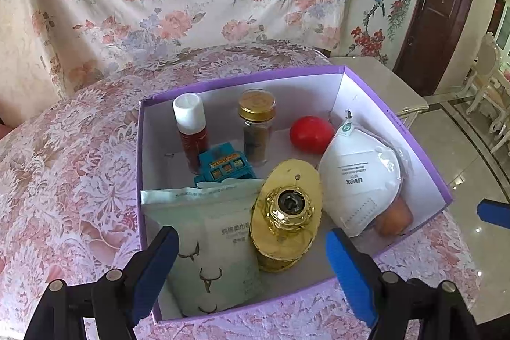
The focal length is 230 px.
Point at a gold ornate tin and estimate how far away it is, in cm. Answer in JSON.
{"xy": [286, 210], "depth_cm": 20.1}
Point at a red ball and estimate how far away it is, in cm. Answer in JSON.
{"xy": [310, 134], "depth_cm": 31.2}
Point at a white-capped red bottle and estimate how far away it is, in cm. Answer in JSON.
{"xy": [191, 125], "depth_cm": 24.0}
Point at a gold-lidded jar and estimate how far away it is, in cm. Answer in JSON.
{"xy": [257, 121], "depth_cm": 26.1}
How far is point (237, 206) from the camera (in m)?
0.199
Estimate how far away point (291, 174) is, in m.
0.232
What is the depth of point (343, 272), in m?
0.088
